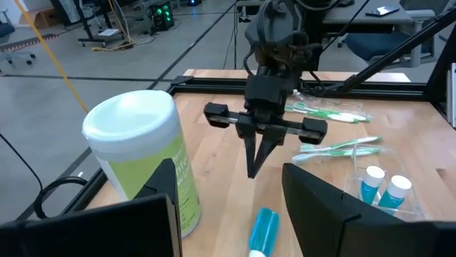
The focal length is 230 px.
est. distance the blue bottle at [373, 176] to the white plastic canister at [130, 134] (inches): 12
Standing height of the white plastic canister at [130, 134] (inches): 8
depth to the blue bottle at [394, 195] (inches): 12
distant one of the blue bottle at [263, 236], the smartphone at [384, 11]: smartphone
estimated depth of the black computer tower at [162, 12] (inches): 171
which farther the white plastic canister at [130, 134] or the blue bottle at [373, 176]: blue bottle
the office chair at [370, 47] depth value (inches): 68
